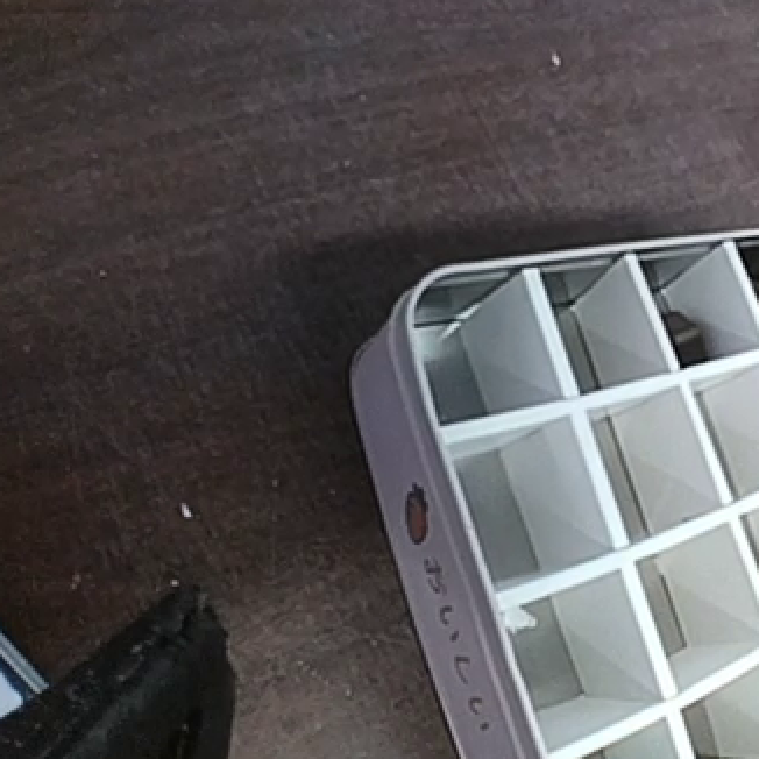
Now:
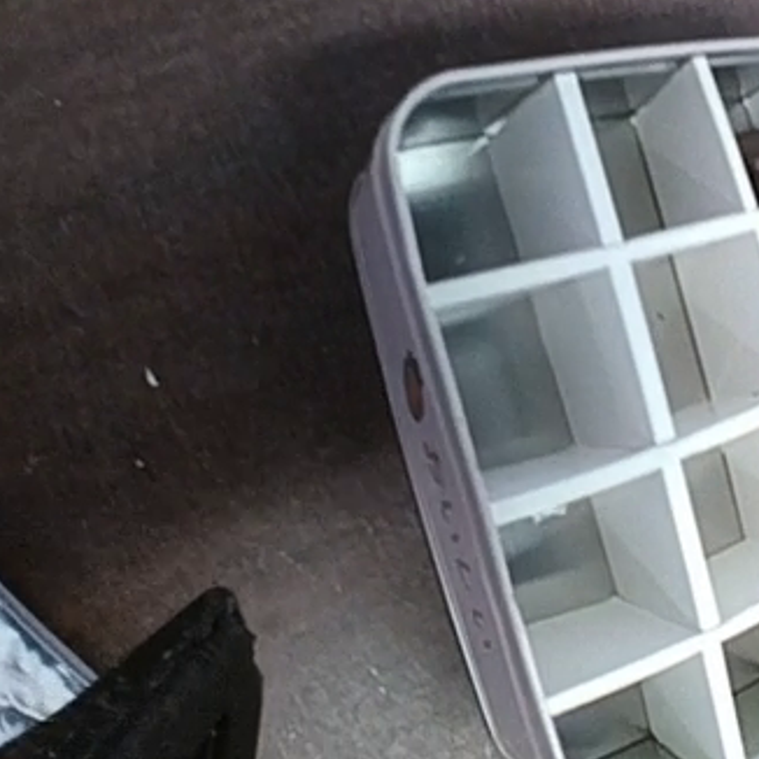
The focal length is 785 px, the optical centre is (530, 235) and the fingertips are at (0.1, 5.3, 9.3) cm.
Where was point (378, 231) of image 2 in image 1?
[392, 387]
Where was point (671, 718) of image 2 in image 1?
out of view
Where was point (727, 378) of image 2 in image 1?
[660, 509]
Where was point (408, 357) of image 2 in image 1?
[413, 489]
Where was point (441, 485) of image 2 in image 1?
[442, 593]
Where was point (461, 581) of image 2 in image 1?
[458, 676]
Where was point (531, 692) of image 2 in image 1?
[535, 748]
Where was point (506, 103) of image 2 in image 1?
[479, 293]
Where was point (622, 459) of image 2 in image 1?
[586, 563]
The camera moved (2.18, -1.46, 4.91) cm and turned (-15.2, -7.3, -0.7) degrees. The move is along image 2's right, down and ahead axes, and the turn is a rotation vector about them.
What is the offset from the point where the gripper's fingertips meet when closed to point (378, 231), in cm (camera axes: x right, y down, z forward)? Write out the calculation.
Same point in image 1: (392, 387)
Lens distortion: small
Without the rotation = (392, 387) rotated by (15.2, 7.3, 0.7) degrees = (495, 175)
Shift in x = 495 - 378 = 117 px
Pixels from centre = 495 - 530 = -35 px
Depth = (focal length · move right - pixels from centre · move ahead) / shift = (785 · 2.18 - (-35) · 4.91) / 117 = (1711.3 - (-171.85)) / 117 = 1883.15 / 117 = 16.1 cm
Right of the camera = (x - centre x) · depth / focal length = (378 - 530) · 16.1 / 785 = -3.1 cm
Down from the camera = (y - centre y) · depth / focal length = (231 - 235) · 16.1 / 785 = -0.1 cm
Offset = (right, down, depth) - fingertips = (-3.1, -0.1, 16.1) - (0.1, 5.3, 9.3) = (-3.2, -5.4, 6.8) cm
Is that point where the fingertips would close? no
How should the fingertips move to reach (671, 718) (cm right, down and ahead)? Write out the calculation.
Same point in image 1: out of view, so can't triangulate
Estimated depth ≈ 17.9 cm
Right of the camera ≈ 3.8 cm
Down from the camera ≈ 12.8 cm
Offset = (right, down, depth) - fingertips = (3.8, 12.8, 17.9) - (0.1, 5.3, 9.3) = (3.7, 7.5, 8.6) cm
Is that point where the fingertips would close? no
